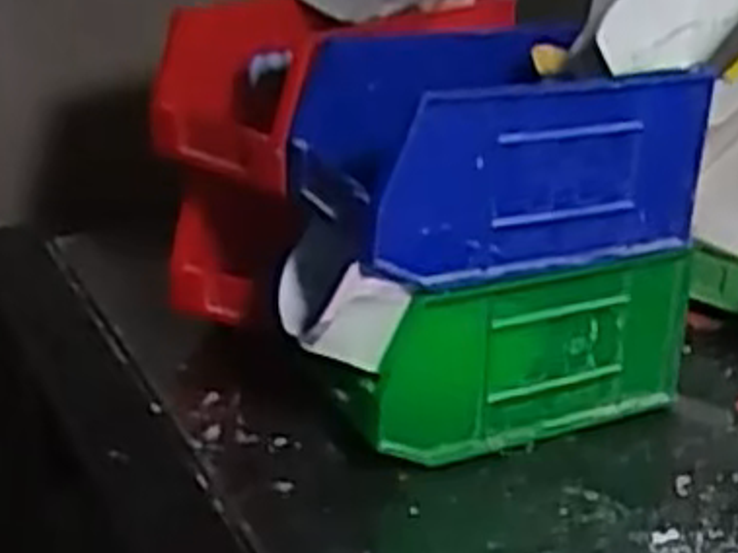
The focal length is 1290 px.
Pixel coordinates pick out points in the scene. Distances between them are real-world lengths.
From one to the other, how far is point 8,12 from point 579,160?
0.505m

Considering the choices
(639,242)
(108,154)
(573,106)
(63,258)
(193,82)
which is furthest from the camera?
(108,154)

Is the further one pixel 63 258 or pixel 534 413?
pixel 63 258

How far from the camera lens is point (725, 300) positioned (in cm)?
69.9

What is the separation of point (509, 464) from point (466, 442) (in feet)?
0.072

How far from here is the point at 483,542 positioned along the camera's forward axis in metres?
0.524

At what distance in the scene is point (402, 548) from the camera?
52.3 cm

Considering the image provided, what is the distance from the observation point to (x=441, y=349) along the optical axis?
0.556m

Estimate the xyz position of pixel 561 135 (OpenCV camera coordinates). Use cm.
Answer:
(8.0, -5.9, 53.3)

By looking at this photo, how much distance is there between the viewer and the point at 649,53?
53.2 centimetres

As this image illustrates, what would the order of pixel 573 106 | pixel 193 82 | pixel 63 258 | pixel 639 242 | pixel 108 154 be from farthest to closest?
1. pixel 108 154
2. pixel 63 258
3. pixel 193 82
4. pixel 639 242
5. pixel 573 106

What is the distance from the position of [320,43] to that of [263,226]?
90mm

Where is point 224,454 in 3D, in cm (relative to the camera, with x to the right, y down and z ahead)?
(-6.4, 8.0, 58.8)

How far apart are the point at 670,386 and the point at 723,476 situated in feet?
0.213

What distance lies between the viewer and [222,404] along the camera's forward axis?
2.048ft

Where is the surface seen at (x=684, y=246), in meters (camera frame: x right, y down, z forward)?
(0.146, -0.014, 0.589)

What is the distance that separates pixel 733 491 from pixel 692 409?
0.232 ft

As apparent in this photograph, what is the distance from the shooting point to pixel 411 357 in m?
0.553

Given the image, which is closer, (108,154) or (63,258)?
(63,258)

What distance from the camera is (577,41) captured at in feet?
2.007

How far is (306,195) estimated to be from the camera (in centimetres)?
56.5

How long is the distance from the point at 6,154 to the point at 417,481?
0.544 m

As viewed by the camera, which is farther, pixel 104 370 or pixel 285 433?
pixel 104 370
